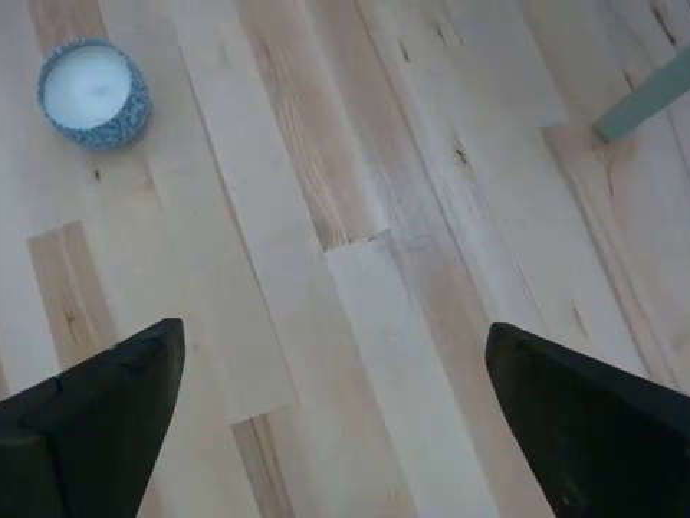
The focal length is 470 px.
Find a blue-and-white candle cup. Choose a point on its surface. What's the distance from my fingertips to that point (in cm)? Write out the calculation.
Where the fingertips would meet: at (338, 339), depth: about 10.9 cm
Blue-and-white candle cup: at (94, 92), depth: about 27.8 cm
Ahead = object depth - fingertip depth = 27.8 - 10.9 = 16.9 cm
Right of the fingertips: about -13.0 cm
Down from the fingertips: about -11.9 cm
Straight-line distance = sqrt(ahead^2 + right^2 + down^2) = sqrt(16.9^2 + (-13.0)^2 + (-11.9)^2) = 24.4 cm
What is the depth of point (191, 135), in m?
0.304
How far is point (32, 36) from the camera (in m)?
0.318
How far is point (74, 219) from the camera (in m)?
0.301
